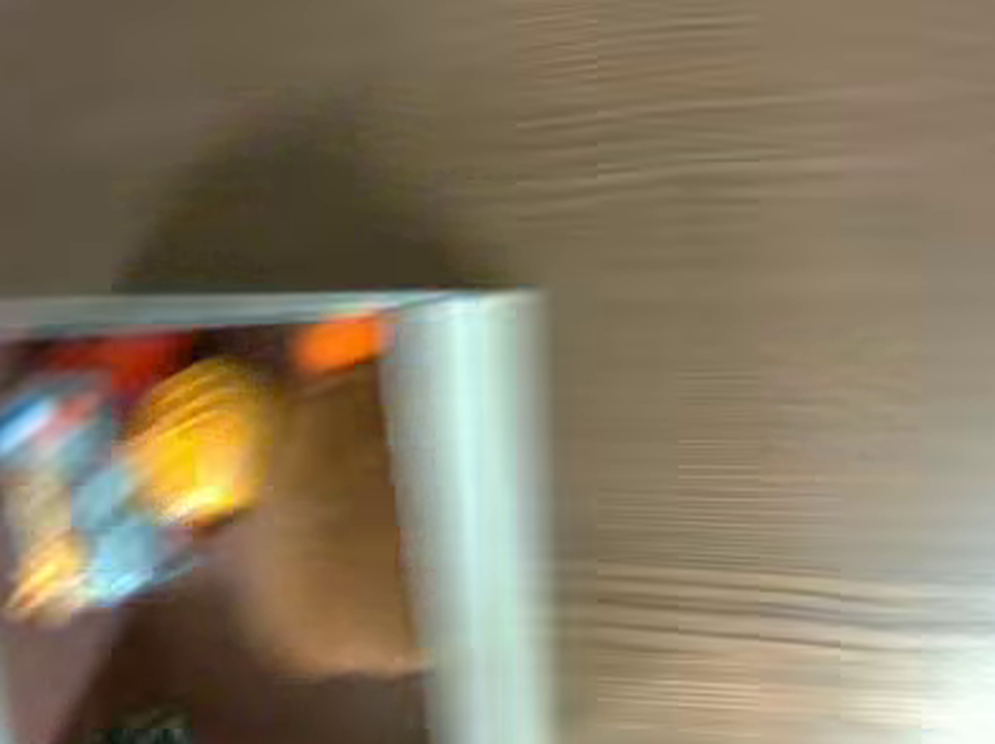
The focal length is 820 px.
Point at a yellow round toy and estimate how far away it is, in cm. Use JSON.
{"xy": [206, 416], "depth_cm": 28.3}
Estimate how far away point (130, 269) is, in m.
0.35
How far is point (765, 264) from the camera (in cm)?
29.3
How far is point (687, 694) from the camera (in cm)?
33.3
